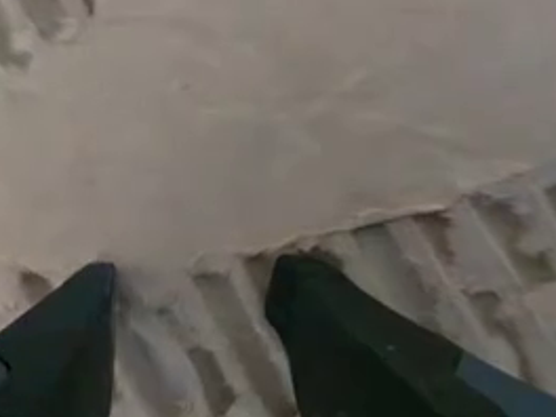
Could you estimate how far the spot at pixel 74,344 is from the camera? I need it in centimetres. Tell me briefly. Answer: About 7.2 cm from the camera.
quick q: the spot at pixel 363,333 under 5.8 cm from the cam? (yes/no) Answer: no
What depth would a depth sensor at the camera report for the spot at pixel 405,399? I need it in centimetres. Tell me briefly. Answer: Around 7.3 cm.
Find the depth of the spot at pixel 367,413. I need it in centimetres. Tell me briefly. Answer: I'd say 8.1 cm.
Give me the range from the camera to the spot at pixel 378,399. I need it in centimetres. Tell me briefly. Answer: That's 7.8 cm.
